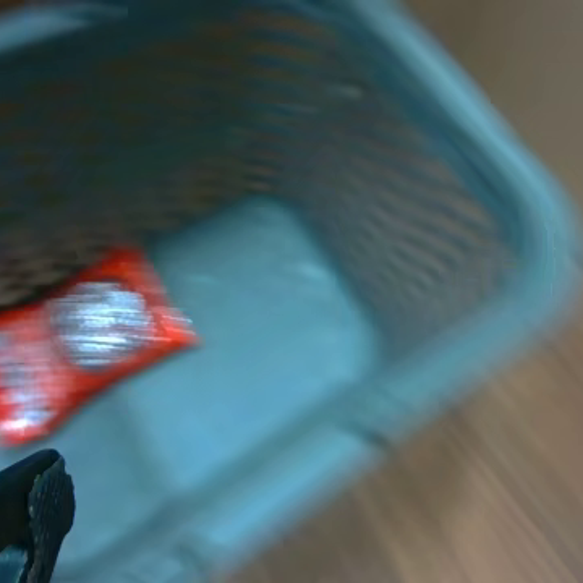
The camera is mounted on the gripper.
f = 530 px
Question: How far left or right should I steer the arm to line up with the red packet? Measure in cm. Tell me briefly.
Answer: 24.5 centimeters to the left, approximately.

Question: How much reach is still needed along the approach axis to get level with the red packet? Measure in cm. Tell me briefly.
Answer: The red packet: 29.0 centimeters.

